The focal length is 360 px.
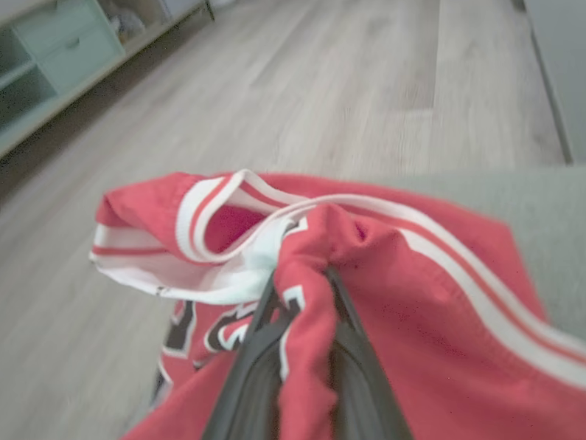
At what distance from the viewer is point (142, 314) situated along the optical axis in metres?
0.78

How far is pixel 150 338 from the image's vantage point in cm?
72.4

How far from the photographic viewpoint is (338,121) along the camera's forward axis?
1132mm

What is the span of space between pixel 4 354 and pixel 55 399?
0.24 metres

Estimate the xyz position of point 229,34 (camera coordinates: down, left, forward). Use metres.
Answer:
(-1.105, 0.376, 2.230)

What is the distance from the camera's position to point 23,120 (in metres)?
1.49

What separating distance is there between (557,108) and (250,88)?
1111mm

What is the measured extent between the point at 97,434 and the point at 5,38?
1563 mm

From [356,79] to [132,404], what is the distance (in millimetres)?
1192

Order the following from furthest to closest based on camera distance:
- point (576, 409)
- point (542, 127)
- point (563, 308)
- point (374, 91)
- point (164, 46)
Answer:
1. point (164, 46)
2. point (374, 91)
3. point (542, 127)
4. point (563, 308)
5. point (576, 409)

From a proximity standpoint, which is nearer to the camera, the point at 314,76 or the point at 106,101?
the point at 314,76

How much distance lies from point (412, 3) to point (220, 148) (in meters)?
1.24

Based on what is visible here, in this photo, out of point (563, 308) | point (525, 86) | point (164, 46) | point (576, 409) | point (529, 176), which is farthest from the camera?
point (164, 46)

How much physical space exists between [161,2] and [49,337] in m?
2.00

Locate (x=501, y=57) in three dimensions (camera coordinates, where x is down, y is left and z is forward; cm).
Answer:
(-51.6, -66.4, 114.7)

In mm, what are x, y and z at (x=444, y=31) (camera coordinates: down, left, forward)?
(-727, -584, 1410)

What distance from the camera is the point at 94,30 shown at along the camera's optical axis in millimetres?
1704

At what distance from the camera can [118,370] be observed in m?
0.69

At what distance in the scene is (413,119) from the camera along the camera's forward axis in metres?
1.03

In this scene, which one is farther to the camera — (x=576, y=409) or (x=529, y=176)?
(x=529, y=176)

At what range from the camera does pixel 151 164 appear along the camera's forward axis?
4.175 feet

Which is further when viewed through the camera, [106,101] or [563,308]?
[106,101]

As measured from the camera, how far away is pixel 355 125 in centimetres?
109.2
